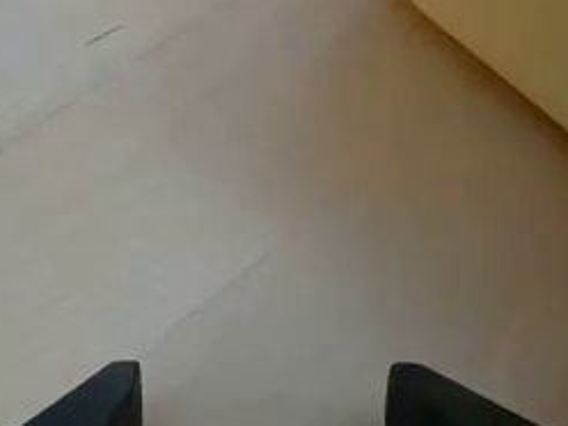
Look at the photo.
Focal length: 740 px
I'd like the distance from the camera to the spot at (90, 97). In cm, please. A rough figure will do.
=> Its depth is about 14 cm.
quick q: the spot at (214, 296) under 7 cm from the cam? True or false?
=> False
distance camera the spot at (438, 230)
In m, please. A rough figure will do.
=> That's 0.14 m.
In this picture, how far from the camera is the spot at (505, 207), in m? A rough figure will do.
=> Approximately 0.14 m.
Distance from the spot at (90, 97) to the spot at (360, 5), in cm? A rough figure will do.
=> It comes to 6 cm.
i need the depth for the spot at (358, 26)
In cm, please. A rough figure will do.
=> I'd estimate 15 cm.
